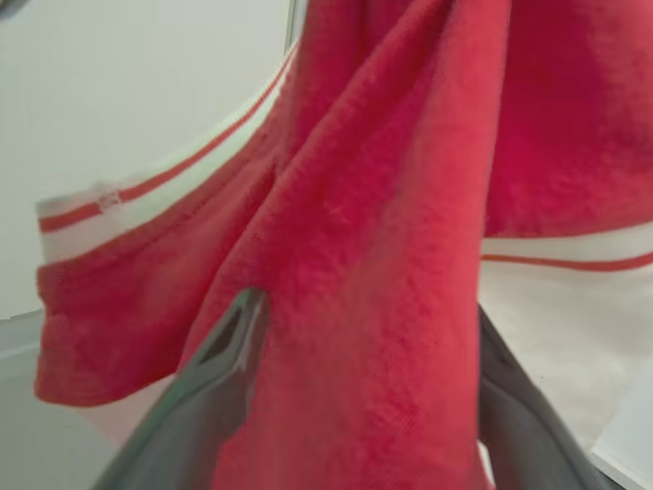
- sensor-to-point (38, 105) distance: 0.541 m
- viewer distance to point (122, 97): 0.611 m
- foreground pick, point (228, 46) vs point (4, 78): point (4, 78)
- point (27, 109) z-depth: 0.536 m
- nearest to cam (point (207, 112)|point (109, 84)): point (109, 84)
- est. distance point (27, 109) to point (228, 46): 0.275 m
